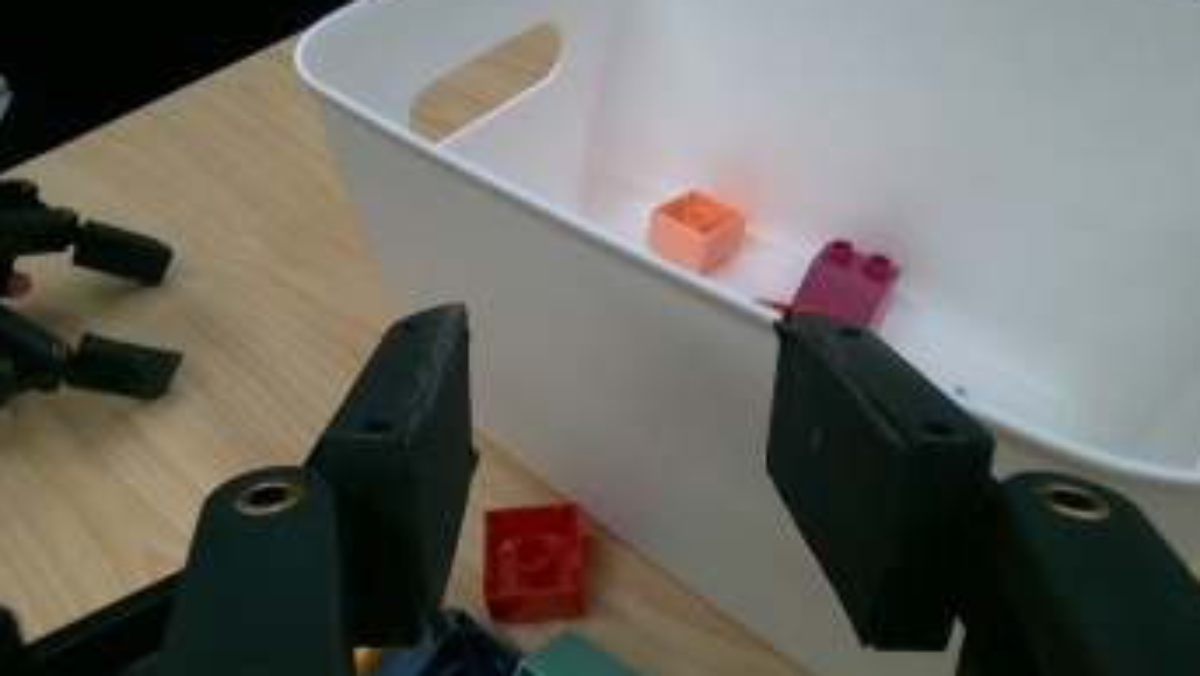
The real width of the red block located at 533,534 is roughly 1.3 in.
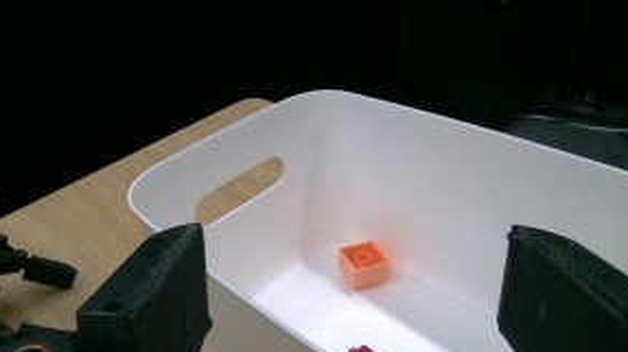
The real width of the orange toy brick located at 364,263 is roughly 1.5 in.
